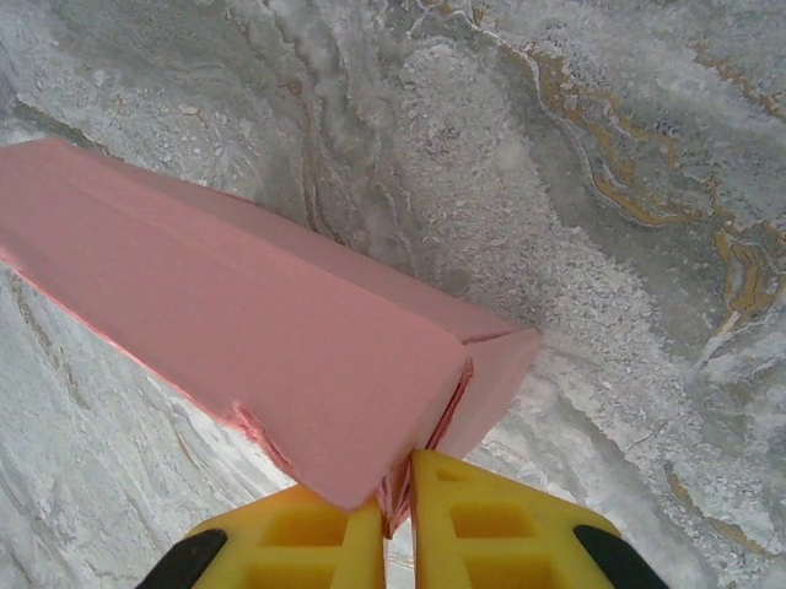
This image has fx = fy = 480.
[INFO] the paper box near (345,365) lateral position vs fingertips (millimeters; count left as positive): 11
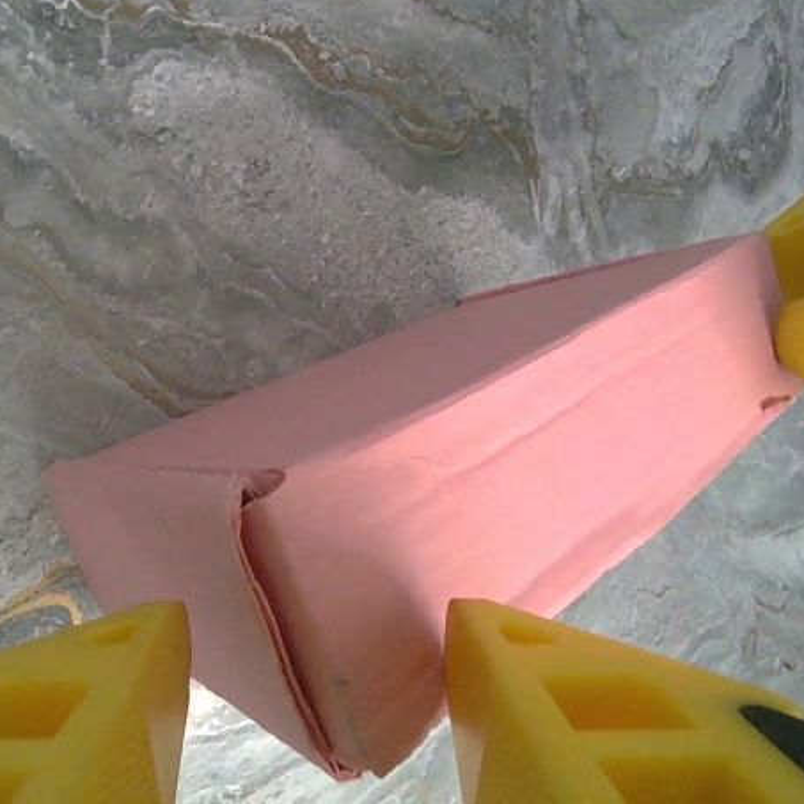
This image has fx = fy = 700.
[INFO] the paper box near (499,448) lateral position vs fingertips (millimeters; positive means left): -28
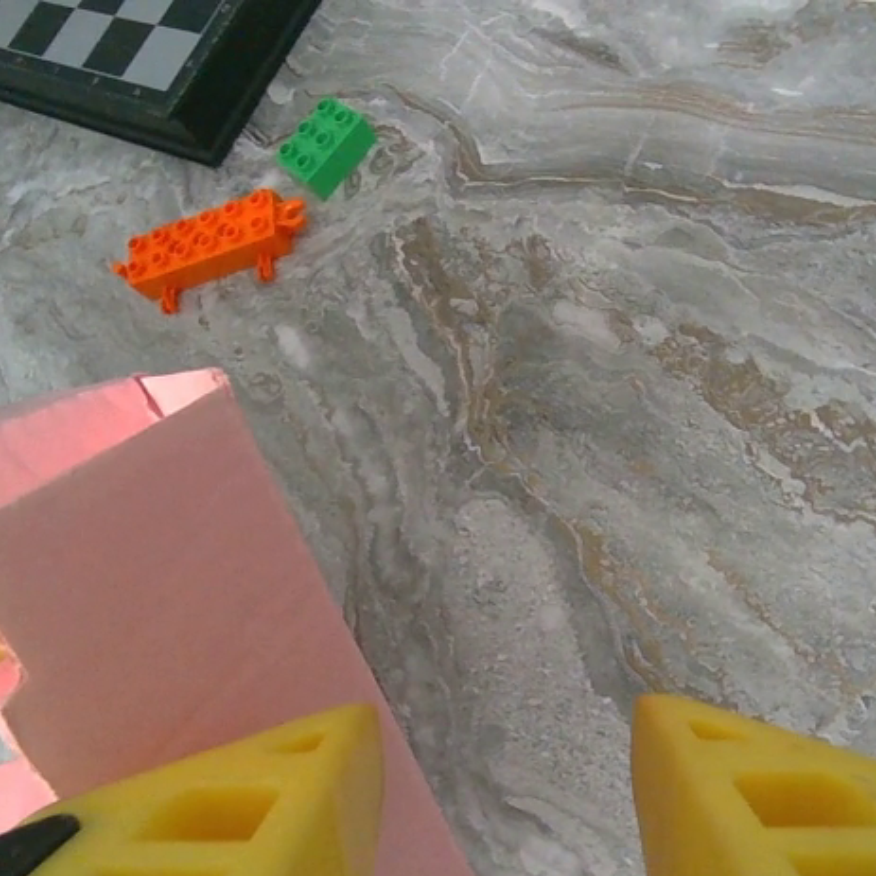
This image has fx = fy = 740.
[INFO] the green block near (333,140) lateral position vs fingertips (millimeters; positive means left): 90
